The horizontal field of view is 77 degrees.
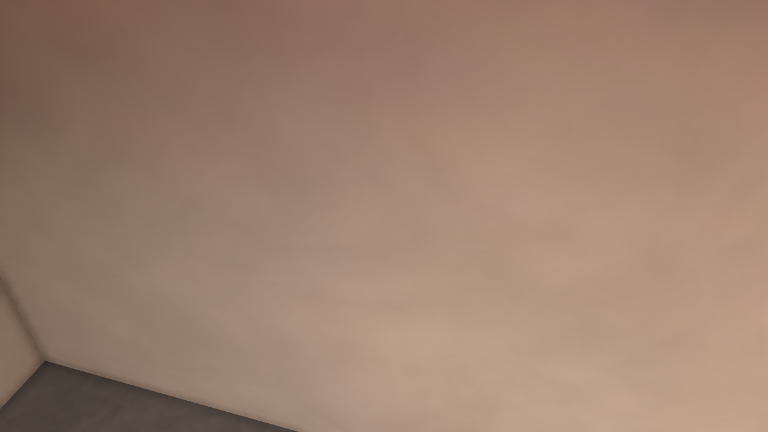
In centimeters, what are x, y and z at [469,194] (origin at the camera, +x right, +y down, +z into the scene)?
(16.3, -4.1, 92.4)

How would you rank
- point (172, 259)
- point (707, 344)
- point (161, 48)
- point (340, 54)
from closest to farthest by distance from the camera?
point (340, 54), point (161, 48), point (707, 344), point (172, 259)

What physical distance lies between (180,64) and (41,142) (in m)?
0.454

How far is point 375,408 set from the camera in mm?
1433

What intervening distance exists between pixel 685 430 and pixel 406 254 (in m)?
0.836

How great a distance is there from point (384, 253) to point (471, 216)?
218mm

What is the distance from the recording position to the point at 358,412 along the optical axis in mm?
1466

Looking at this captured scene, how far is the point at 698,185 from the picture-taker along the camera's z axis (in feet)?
2.675

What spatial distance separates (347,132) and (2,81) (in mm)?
745

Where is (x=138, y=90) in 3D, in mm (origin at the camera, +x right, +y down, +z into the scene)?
(-481, -246, 947)

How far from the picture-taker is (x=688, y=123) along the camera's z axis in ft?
2.491

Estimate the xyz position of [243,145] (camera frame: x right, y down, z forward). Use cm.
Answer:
(-28.2, -14.1, 97.1)

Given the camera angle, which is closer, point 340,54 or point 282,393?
point 340,54

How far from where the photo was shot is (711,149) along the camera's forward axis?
77.5 cm

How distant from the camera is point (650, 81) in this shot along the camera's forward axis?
0.735 metres

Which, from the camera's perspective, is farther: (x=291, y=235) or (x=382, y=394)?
(x=382, y=394)

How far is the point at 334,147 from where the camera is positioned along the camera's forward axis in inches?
36.49

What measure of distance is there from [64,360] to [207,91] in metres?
1.315

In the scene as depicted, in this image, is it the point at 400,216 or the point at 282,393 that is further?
the point at 282,393

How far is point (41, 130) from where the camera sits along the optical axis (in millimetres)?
1065

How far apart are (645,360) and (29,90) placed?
1.447m

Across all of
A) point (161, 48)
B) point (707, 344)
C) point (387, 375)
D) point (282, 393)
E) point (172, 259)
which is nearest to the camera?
point (161, 48)

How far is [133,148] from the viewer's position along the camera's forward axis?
103.8 cm
